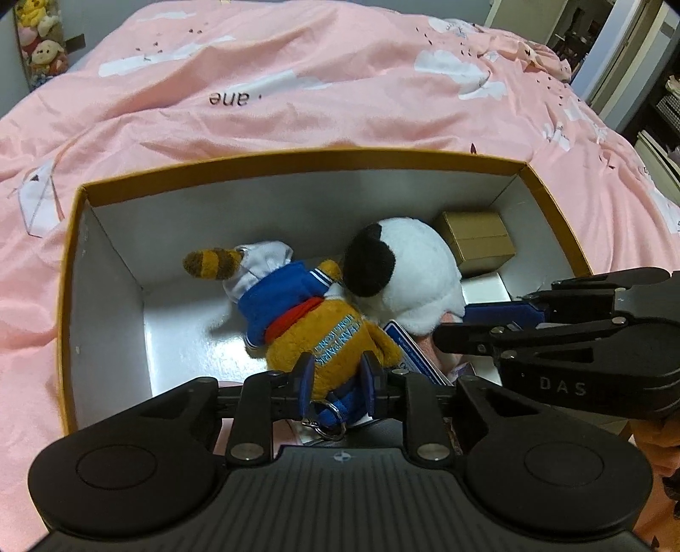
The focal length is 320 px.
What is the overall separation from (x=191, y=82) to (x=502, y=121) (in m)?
0.484

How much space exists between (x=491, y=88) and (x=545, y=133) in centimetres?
14.3

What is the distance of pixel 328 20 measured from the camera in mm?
357

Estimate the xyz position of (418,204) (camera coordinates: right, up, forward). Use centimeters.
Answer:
(5.5, 5.6, 21.8)

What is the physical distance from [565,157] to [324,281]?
18.60 inches

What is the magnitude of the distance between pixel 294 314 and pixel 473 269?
14.2 centimetres

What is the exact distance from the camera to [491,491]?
44 mm

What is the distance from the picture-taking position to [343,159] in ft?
0.520

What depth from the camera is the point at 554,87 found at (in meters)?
0.691

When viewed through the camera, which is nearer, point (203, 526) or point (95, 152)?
point (203, 526)

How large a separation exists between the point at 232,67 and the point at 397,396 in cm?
41.5

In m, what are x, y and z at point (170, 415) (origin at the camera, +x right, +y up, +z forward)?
(-0.046, -0.036, 0.072)

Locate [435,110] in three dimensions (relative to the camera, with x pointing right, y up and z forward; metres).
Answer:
(0.124, 0.228, 0.358)

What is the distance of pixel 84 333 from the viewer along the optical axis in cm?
10.2

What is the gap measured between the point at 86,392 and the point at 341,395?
12.8 centimetres

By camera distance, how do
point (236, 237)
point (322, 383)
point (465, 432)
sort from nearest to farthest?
point (465, 432) → point (322, 383) → point (236, 237)

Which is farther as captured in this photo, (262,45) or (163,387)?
(262,45)

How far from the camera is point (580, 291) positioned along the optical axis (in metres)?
0.151

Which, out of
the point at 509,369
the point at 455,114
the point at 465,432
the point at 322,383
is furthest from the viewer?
the point at 455,114

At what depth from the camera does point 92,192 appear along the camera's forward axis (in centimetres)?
11.3

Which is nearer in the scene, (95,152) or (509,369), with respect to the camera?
(509,369)

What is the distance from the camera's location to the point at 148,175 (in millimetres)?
121

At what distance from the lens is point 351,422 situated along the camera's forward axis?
168 mm
